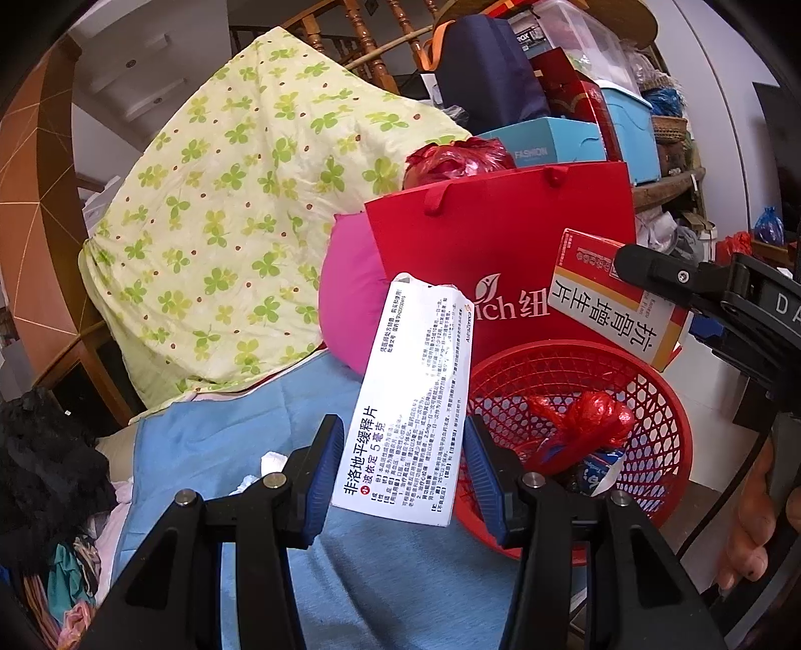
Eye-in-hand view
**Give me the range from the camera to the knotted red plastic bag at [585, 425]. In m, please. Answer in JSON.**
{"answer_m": 0.265}

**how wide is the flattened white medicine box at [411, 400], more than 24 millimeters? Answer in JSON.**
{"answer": true}

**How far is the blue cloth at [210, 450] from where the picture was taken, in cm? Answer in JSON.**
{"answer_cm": 59.0}

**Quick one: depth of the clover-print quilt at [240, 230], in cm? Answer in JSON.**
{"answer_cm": 95.1}

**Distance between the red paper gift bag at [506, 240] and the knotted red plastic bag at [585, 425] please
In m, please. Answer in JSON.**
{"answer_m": 0.213}

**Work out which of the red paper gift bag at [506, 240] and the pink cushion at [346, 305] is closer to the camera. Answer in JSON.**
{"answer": "red paper gift bag"}

